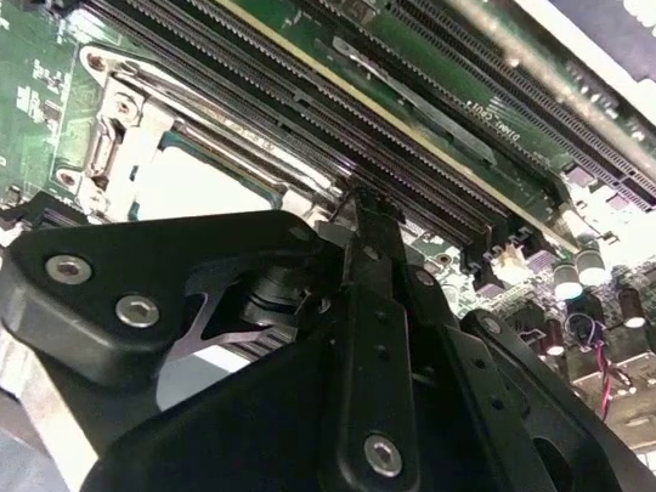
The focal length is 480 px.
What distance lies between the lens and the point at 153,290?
76 millimetres

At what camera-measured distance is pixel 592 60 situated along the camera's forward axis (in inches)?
1.85

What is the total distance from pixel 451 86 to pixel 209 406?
0.322 feet

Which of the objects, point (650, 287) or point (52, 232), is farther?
point (650, 287)

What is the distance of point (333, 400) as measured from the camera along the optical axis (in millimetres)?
71

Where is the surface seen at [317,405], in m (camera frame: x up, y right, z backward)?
(-0.024, -0.002, -0.074)

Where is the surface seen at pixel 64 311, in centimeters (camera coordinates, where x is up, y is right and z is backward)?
(-0.9, -3.6, -6.6)

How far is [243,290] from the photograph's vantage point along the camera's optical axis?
4.18 inches

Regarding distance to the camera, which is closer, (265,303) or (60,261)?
(60,261)

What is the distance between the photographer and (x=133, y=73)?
0.138m

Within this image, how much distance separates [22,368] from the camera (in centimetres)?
7.1

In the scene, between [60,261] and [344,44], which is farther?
[344,44]

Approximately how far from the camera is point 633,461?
0.087 meters

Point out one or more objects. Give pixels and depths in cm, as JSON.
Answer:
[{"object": "cpu", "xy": [202, 179], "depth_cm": 15.5}]

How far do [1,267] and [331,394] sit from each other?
5.1cm

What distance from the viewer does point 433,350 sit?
0.317ft

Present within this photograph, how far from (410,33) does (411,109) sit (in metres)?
0.019

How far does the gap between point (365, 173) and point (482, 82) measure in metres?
0.045
